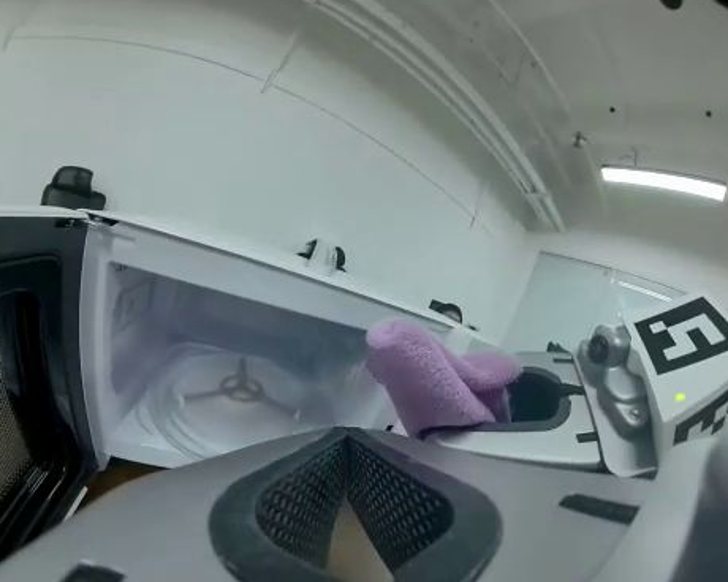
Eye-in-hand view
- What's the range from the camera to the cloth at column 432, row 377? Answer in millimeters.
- It's 110 millimeters away.
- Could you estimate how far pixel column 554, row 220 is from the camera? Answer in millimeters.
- That's 2813 millimeters.
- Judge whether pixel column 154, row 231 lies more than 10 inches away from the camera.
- No.
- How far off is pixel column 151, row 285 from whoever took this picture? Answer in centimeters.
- Pixel column 151, row 285 sits about 27.4 centimeters away.
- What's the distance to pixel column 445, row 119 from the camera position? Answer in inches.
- About 88.8 inches from the camera.
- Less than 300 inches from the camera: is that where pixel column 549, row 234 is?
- Yes.
